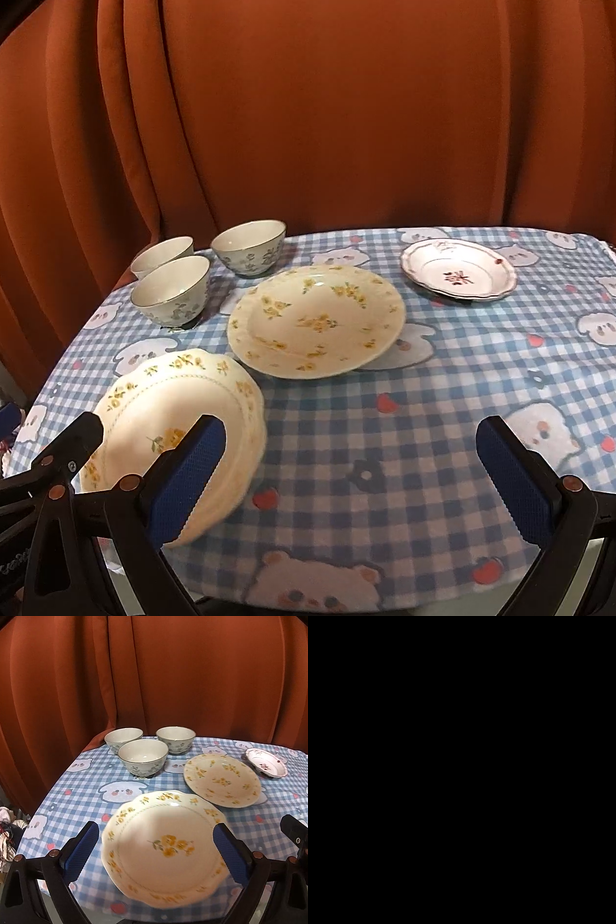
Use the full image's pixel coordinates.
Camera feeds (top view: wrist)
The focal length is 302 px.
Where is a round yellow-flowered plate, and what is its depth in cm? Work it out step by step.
Position in the image: (315, 319)
Opposite edges: (226, 331), (406, 311)
Size in pixels = √((406 − 226)² + (331 − 311)²) = 181 px
Actual size ≈ 20.6 cm
Depth = focal length × actual size ÷ size in pixels = 302 × 20.6 ÷ 181 = 34.4 cm
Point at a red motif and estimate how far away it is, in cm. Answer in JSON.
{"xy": [458, 280], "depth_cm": 43.0}
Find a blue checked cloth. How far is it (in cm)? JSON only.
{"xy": [450, 388], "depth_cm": 29.1}
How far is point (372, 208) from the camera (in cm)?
56.6
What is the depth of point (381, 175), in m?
0.516
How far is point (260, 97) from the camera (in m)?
0.389
